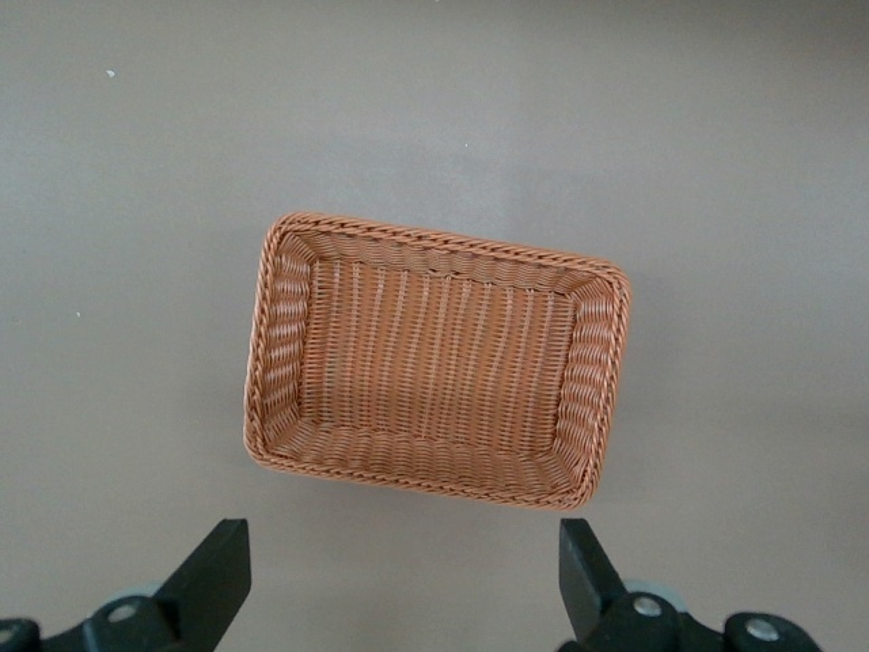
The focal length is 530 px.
forward reach from the fingertips to the brown basket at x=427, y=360: 399 millimeters
